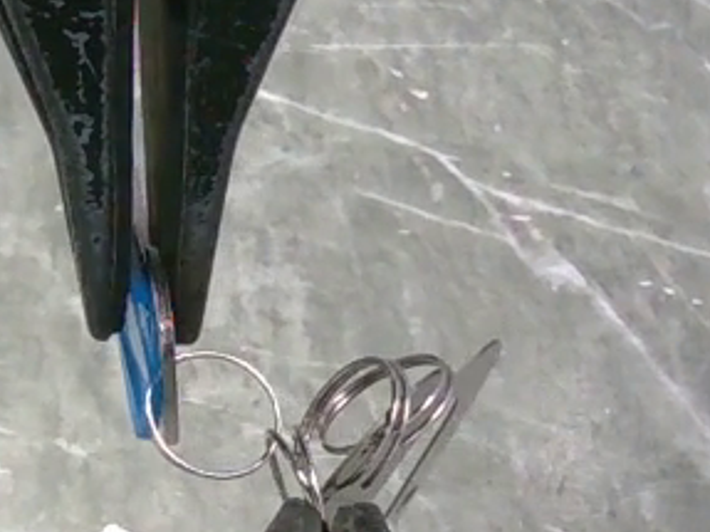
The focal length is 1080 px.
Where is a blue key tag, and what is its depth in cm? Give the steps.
Pixel: (152, 327)
Opposite edges: (147, 258), (147, 439)
Apparent span = 439 - 258 = 181 px
Real span ≈ 2.5 cm
Distance = focal length × real span / apparent span = 1080 × 2.5 / 181 = 14.9 cm
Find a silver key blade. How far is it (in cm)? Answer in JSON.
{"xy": [493, 350], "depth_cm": 36.2}
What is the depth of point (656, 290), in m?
0.39
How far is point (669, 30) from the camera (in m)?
0.46
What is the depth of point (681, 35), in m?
0.46
